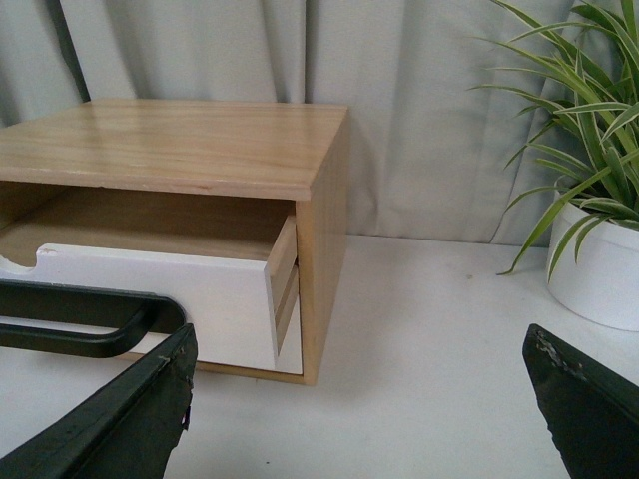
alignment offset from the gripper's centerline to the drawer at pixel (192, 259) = 7.8 centimeters to the left, then 4.7 centimeters down
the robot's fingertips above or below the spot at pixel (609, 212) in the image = below
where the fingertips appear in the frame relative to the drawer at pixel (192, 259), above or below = below
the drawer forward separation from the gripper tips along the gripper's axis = 10.8 centimeters
